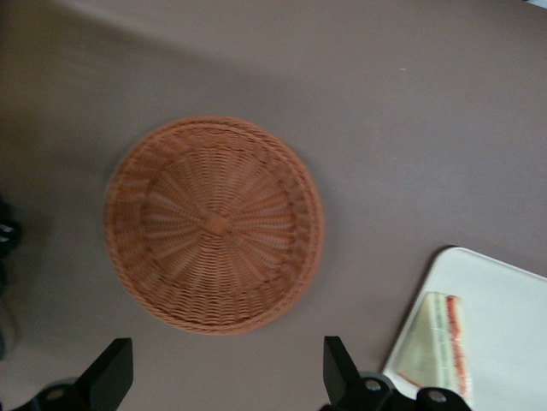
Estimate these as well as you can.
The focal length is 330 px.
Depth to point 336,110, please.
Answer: 46.4 cm
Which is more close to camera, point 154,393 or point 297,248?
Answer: point 297,248
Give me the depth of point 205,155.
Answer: 46.3 cm
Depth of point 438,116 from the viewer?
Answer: 46.1 cm
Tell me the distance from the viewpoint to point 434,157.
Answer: 46.9 cm
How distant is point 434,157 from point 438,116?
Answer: 5.6 cm
